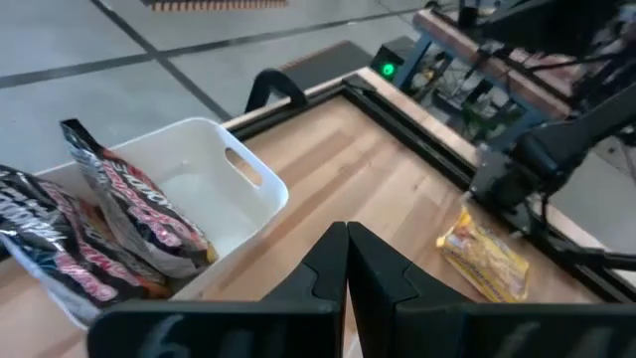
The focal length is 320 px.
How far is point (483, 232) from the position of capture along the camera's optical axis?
0.491m

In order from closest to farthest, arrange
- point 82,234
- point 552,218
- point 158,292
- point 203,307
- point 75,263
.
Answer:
point 203,307
point 75,263
point 82,234
point 158,292
point 552,218

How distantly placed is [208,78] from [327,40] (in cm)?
149.5

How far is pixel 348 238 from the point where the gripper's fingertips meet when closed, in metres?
0.019

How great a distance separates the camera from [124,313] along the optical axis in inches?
1.36

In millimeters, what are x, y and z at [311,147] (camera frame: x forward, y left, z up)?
(512, 13, 54)

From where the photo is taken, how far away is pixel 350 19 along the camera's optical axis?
368.0 cm

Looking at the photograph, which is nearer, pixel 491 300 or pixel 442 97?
pixel 491 300

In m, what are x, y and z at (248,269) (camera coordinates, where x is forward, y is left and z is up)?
(0.340, 0.075, -0.093)

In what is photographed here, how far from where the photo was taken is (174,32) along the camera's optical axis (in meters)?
2.147

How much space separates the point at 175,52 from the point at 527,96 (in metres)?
1.948

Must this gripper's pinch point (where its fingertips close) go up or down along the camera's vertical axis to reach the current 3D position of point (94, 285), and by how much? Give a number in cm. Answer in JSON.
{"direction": "down", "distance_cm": 3.9}

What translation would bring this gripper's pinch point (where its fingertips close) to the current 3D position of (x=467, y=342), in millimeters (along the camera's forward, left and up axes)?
(-72, -7, 0)

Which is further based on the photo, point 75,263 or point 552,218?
point 552,218

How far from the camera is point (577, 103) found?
4.453 feet

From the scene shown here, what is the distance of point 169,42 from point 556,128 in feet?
7.236

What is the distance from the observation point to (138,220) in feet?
0.712

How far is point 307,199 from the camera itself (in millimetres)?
437

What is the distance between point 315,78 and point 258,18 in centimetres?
90.9

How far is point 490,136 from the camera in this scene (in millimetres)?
2637

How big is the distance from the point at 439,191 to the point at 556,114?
1.078 m

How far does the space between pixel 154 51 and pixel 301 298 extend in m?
2.269

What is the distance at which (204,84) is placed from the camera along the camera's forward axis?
75.03 inches

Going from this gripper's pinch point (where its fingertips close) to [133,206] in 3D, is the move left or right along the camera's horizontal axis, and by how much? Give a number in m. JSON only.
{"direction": "left", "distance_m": 0.139}

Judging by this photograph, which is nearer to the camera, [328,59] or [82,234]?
[82,234]

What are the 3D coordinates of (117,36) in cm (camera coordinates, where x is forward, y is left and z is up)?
(189.3, 120.3, 86.4)

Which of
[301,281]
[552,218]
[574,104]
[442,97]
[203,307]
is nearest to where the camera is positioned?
[203,307]
